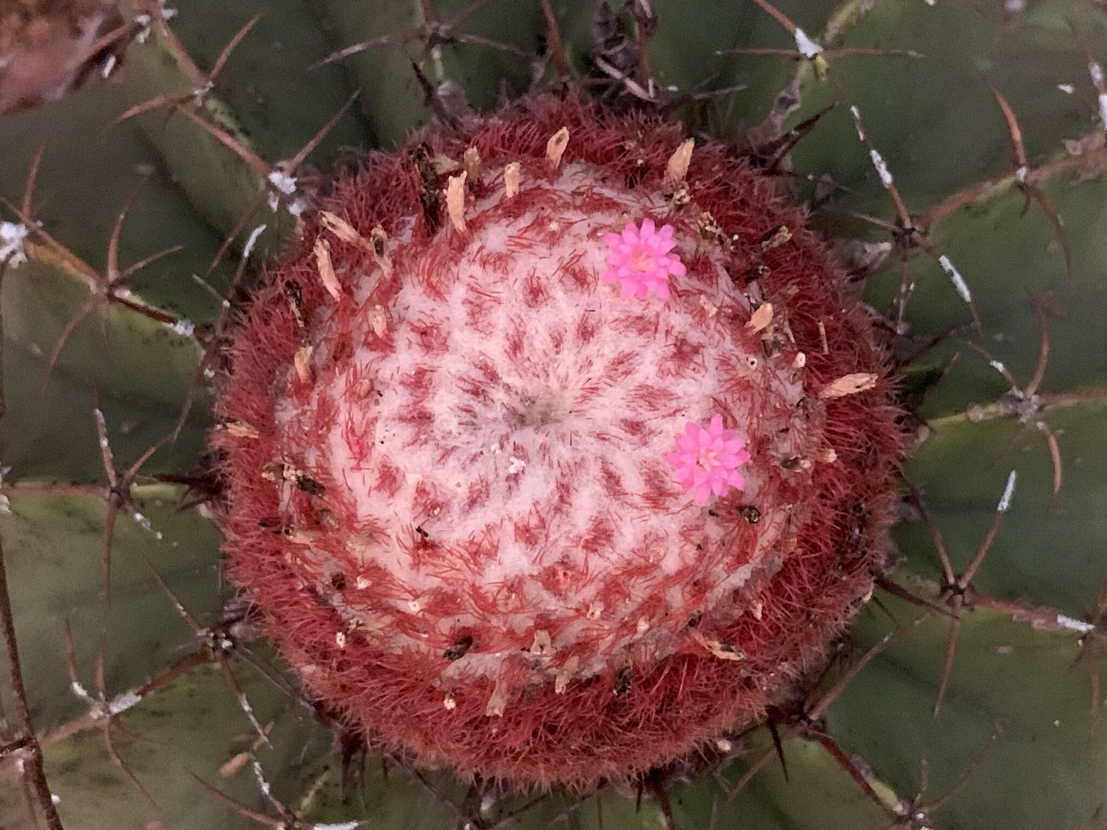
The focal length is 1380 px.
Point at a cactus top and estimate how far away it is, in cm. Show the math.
Location: (552, 446)
Edge pixels: (287, 651), (818, 247)
Size in the image = sqrt((818 - 287)^2 + (651 - 247)^2) = 667 px
Real size: about 8.2 cm
Distance = focal length * real size / size in the image = 1380 * 8.2 / 667 = 17.0 cm
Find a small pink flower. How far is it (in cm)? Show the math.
Location: (708, 459)
Edge pixels: (695, 501), (722, 416)
Size in the image = sqrt((722 - 695)^2 + (501 - 416)^2) = 89 px
Real size: about 1.0 cm
Distance = focal length * real size / size in the image = 1380 * 1.0 / 89 = 15.5 cm
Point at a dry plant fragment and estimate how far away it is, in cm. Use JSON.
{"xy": [327, 269], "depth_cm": 16.5}
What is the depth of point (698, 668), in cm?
17.4
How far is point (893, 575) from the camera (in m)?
0.189
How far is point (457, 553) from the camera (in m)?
0.161
